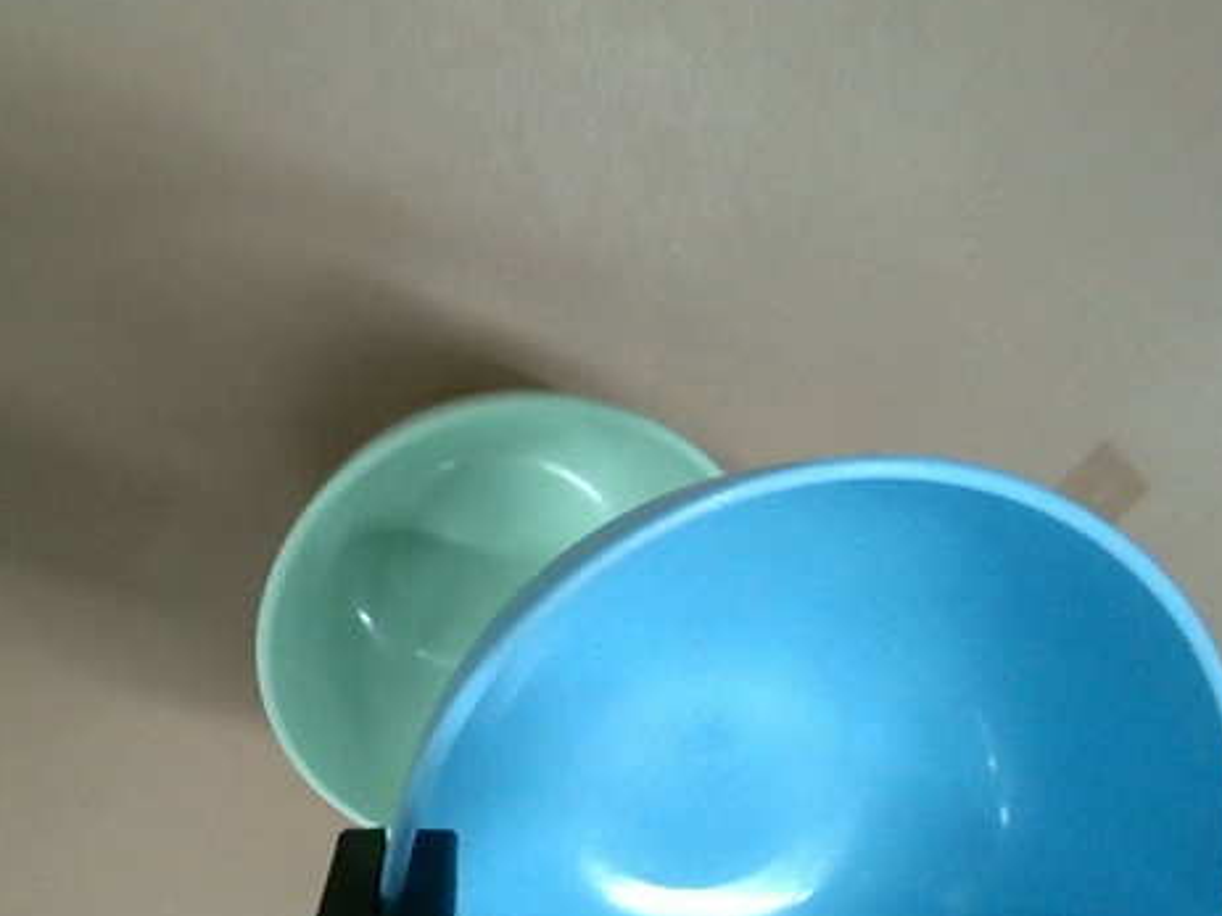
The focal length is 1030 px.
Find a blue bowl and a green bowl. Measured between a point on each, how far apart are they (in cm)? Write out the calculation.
Blue bowl: at (861, 748), depth ≈ 18.1 cm
Green bowl: at (444, 516), depth ≈ 29.9 cm
Difference across the image ≈ 8.6 cm
Depth difference = 29.9 − 18.1 = 11.8 cm
Straight-line distance = √(difference across the image² + depth difference²) = √(8.6² + 11.8²) = 14.6 cm
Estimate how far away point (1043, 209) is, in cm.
29.6
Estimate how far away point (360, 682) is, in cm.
30.4
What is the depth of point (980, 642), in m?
0.166
